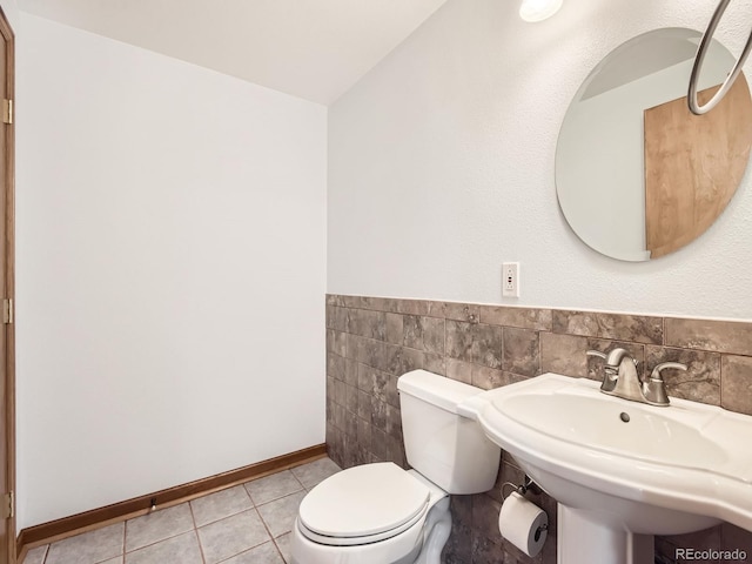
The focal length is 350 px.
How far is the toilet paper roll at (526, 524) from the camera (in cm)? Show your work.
Edge pixels: (501, 508), (545, 540)
Physical span: about 16.2 cm
Span in pixels = sqrt((545 - 501)^2 + (540 - 508)^2) = 54 px
Distance = focal length * physical span / span in pixels = 350 * 16.2 / 54 = 105.0 cm
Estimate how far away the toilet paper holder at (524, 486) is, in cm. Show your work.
Edge pixels: (500, 496), (542, 490)
Physical span: about 13.5 cm
Span in pixels = sqrt((542 - 500)^2 + (496 - 490)^2) = 42 px
Distance = focal length * physical span / span in pixels = 350 * 13.5 / 42 = 112.5 cm
